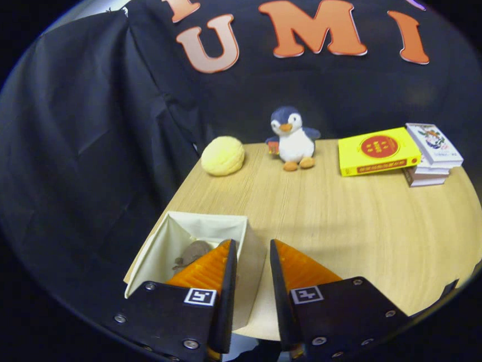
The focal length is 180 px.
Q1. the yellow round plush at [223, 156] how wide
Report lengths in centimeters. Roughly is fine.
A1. Approximately 16 centimeters.

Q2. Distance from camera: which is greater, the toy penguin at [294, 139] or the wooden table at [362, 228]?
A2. The toy penguin.

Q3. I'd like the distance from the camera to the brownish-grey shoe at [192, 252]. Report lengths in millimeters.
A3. Approximately 368 millimeters.

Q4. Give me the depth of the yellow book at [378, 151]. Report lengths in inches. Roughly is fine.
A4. Approximately 19 inches.

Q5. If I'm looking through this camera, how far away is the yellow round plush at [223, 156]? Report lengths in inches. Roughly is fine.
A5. Approximately 25 inches.

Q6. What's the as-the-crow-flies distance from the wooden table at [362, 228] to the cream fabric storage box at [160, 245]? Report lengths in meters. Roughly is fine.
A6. Approximately 0.47 meters.

